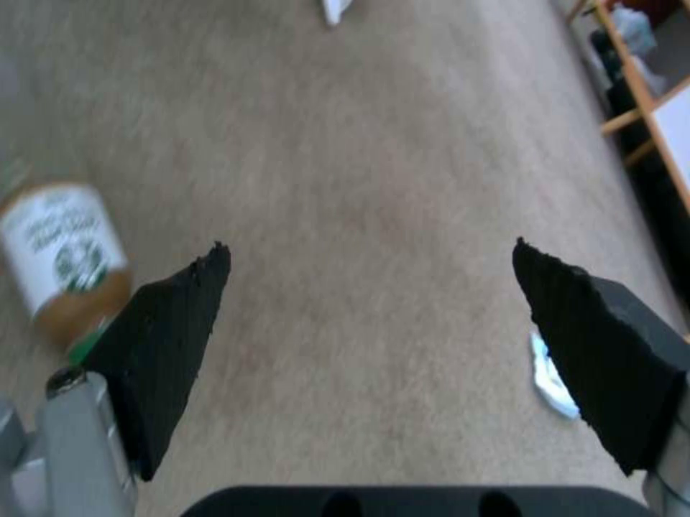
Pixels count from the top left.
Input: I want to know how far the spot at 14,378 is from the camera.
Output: 19.6 centimetres
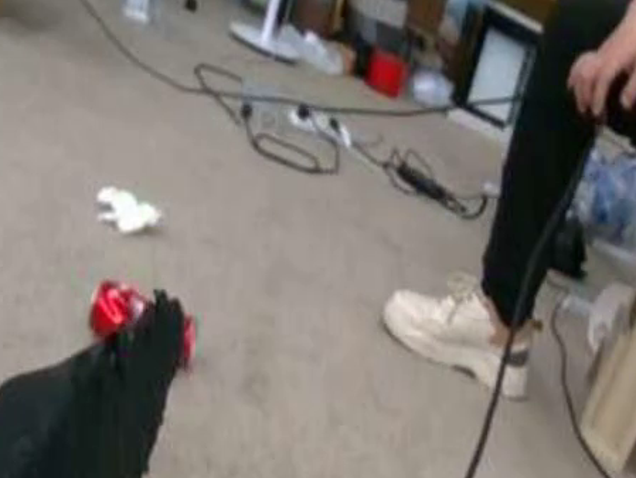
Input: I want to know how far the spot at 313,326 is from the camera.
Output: 116.2 centimetres
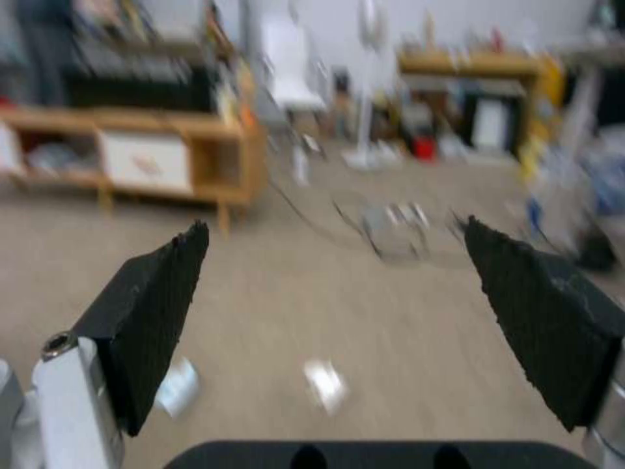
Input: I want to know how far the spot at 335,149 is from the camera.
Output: 323.2 centimetres
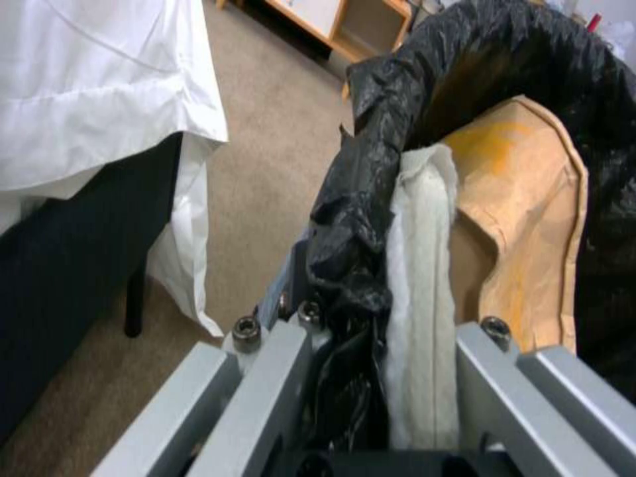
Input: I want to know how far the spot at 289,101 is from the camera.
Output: 131.5 centimetres
